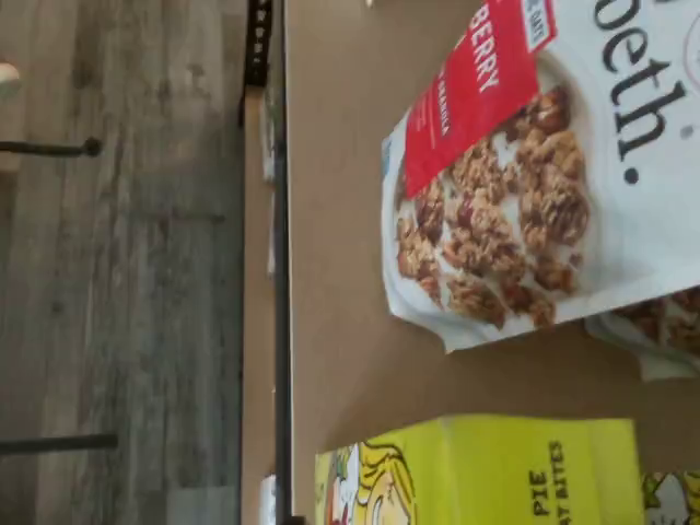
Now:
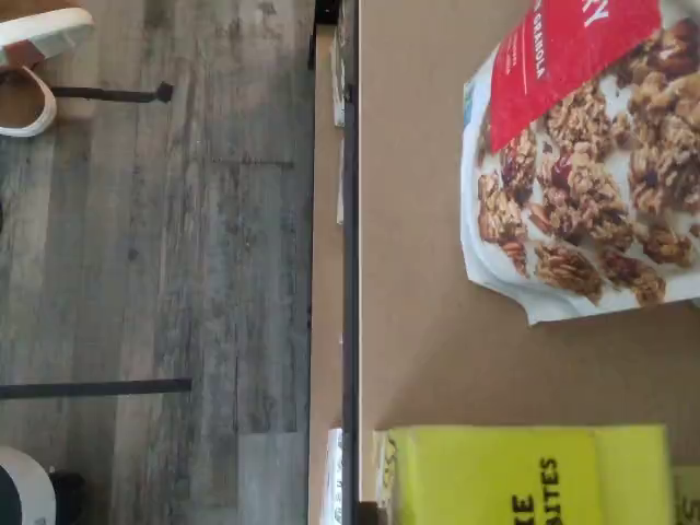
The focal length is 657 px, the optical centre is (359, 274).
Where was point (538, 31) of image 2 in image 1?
[442, 95]
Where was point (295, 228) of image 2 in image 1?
[226, 279]
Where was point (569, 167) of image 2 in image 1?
[471, 210]
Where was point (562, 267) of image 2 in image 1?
[471, 298]
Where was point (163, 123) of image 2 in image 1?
[90, 176]
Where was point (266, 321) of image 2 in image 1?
[196, 373]
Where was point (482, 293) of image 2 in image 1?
[404, 327]
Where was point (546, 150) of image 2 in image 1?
[452, 195]
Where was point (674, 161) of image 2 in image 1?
[553, 202]
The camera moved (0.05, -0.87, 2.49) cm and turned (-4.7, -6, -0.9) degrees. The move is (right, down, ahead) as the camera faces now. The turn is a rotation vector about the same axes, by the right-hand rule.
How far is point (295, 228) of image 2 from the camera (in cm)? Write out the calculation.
Match in image 1: (226, 279)
Lens distortion: small
With the camera's turn undone = (226, 279) rotated by (4.7, 6, 0.9) degrees = (297, 224)
Shift in y = 224 − 228 = -4 px, too small to triangulate
Estimated depth ≈ 105.4 cm
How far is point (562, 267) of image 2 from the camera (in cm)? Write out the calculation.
Match in image 1: (471, 298)
Lens distortion: small
With the camera's turn undone = (471, 298) rotated by (4.7, 6, 0.9) degrees = (543, 246)
Shift in y = 246 − 267 = -21 px
Pixels from centre = 246 − 274 = -28 px
Depth = (focal length × move down − pixels from centre × move ahead) ÷ shift = (657 × (-0.87) − (-28) × 2.49) ÷ (-21) = (-571.59 − (-69.72)) ÷ (-21) = -501.87 ÷ (-21) = 23.9 cm
